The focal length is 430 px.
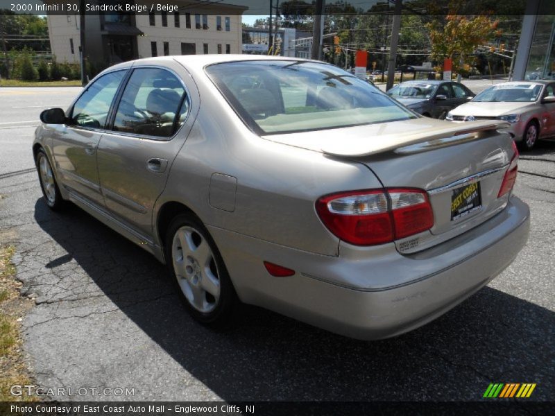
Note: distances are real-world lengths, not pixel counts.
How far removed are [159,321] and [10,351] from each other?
0.86m

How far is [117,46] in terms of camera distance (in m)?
51.9

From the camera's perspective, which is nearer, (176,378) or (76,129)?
(176,378)

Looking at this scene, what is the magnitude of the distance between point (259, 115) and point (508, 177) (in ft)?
5.11

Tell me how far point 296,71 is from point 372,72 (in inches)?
2935

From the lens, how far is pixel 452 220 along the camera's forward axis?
217 centimetres

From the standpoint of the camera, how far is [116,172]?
10.7 feet

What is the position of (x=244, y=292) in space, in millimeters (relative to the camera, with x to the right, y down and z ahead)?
(-178, 456, 2346)

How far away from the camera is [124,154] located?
3.12 metres

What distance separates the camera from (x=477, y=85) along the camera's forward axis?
151 ft

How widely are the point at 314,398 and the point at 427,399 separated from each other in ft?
1.84

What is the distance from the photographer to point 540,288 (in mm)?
3221

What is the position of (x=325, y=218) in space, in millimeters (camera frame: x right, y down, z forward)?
(210, 44, 1889)

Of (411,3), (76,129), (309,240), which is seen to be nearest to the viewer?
(309,240)

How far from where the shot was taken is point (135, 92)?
10.9 feet

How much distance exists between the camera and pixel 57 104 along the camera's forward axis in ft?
61.8

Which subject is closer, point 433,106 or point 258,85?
point 258,85

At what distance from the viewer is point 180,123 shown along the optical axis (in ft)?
9.01

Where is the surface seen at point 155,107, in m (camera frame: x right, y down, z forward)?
(-0.85, -0.71, 3.03)

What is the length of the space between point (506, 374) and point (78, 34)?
63.8m

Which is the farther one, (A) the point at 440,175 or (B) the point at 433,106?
(B) the point at 433,106

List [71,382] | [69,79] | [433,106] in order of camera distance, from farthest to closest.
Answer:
1. [69,79]
2. [433,106]
3. [71,382]

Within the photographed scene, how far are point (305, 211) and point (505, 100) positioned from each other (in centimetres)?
970
